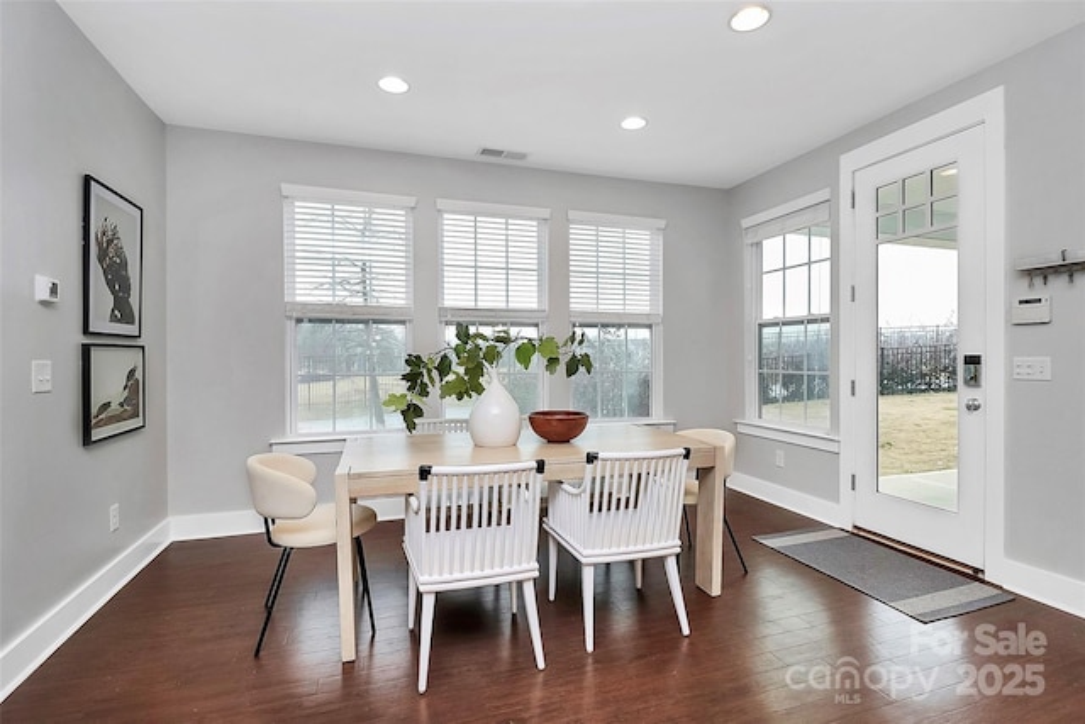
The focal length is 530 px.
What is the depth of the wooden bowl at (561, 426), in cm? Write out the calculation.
Opposite edges: (528, 422), (588, 422)
Real size: about 31.5 cm
Size in pixels = 588 - 528 = 60 px
Depth = focal length * real size / size in pixels = 530 * 31.5 / 60 = 278.2 cm
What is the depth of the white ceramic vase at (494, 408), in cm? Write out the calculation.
Opposite edges: (494, 368), (494, 448)
Real size: about 40.8 cm
Size in pixels = 448 - 368 = 80 px
Depth = focal length * real size / size in pixels = 530 * 40.8 / 80 = 270.3 cm
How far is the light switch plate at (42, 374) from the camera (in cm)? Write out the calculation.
Opposite edges: (41, 359), (42, 393)
Real size: about 14.0 cm
Size in pixels = sqrt((42 - 41)^2 + (393 - 359)^2) = 34 px
Depth = focal length * real size / size in pixels = 530 * 14.0 / 34 = 218.2 cm
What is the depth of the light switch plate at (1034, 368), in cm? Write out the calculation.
Opposite edges: (1012, 368), (1051, 368)
Real size: about 19.8 cm
Size in pixels = 1051 - 1012 = 39 px
Depth = focal length * real size / size in pixels = 530 * 19.8 / 39 = 269.1 cm
